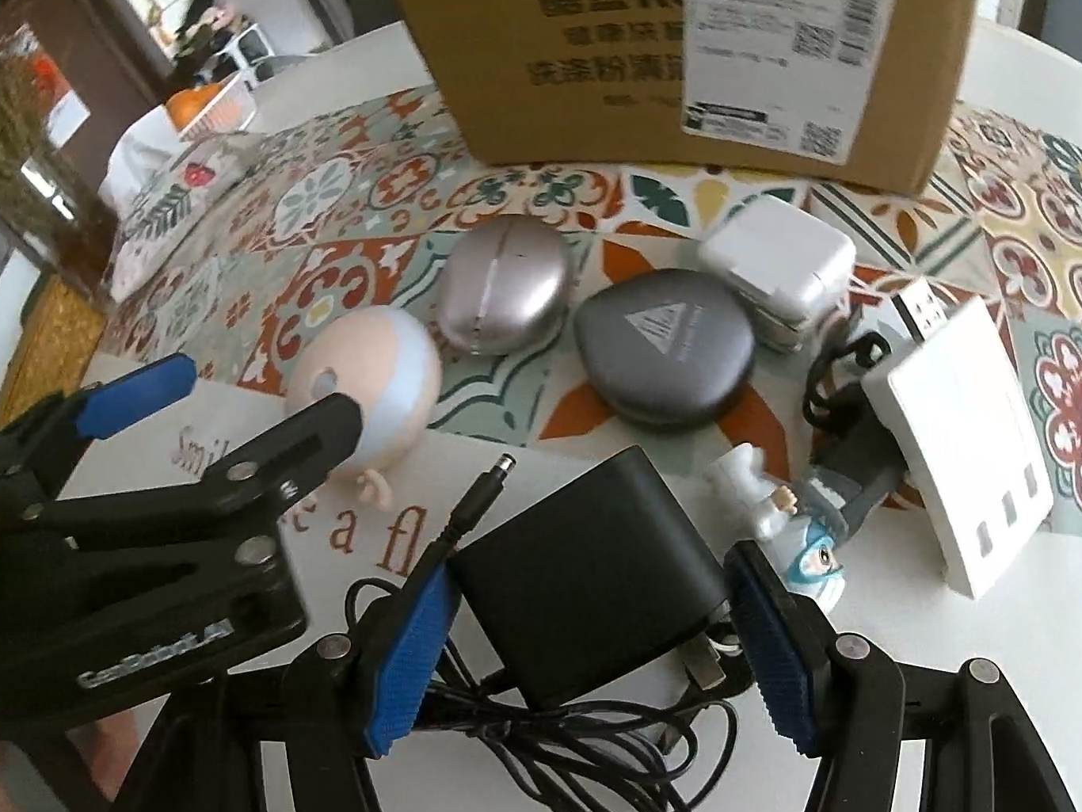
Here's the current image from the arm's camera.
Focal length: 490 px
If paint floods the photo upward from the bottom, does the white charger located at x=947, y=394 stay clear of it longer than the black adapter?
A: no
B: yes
B
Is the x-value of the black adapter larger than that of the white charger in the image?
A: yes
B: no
B
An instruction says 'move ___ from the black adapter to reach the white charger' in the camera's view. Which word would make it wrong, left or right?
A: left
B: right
A
